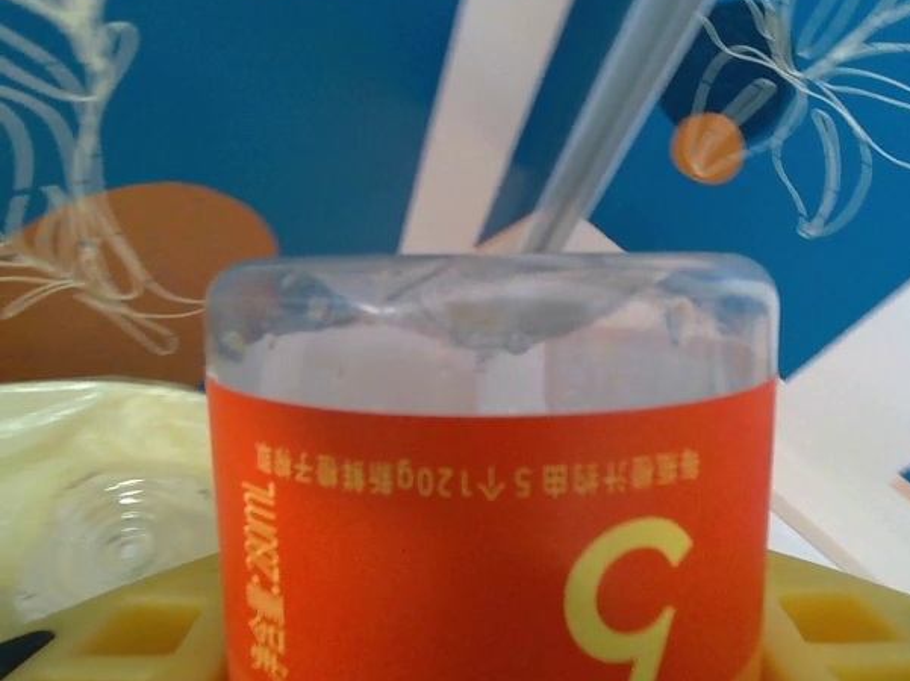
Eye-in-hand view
Cam view up-or-down from the tool axis for the orange-labelled bottle: up
